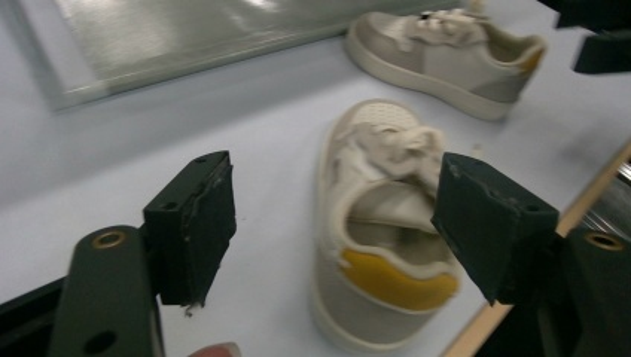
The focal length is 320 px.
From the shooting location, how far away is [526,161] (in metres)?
0.279

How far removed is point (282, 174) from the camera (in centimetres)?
22.0

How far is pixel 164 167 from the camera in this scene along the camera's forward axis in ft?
0.673

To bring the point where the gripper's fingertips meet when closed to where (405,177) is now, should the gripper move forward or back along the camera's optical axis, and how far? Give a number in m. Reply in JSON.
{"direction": "forward", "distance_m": 0.049}

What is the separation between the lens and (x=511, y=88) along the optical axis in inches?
10.44

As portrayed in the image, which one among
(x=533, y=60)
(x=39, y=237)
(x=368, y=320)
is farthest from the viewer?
(x=533, y=60)

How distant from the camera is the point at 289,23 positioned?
323mm

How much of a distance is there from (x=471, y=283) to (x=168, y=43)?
29.2 cm

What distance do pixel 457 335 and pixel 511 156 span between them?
0.169m

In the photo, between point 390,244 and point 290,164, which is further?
point 290,164

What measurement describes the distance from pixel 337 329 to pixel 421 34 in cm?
23.9

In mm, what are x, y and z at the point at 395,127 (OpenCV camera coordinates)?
(44, -29, 179)

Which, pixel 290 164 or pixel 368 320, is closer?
pixel 368 320

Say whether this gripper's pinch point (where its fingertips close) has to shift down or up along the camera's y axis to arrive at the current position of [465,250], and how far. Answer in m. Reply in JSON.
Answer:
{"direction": "down", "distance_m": 0.024}

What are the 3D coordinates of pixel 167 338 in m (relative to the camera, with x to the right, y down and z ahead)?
(-0.071, 0.076, 0.153)

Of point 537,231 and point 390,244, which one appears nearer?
point 537,231

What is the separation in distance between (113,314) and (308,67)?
0.886ft

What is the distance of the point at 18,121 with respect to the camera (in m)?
0.203

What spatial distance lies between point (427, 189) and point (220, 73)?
7.63 inches

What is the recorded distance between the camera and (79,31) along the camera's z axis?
0.841 ft

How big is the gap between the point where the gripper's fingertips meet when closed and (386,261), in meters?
0.043

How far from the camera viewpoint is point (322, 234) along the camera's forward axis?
0.496ft

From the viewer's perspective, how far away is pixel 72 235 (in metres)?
0.171

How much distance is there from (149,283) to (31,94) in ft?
0.771

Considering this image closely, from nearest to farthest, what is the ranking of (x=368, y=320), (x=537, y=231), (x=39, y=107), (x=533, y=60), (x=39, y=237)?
1. (x=537, y=231)
2. (x=368, y=320)
3. (x=39, y=237)
4. (x=39, y=107)
5. (x=533, y=60)

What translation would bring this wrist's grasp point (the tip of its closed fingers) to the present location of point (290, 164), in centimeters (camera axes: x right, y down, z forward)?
(-2.2, -0.5, 11.9)

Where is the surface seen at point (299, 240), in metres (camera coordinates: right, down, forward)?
(-0.010, 0.037, 0.196)
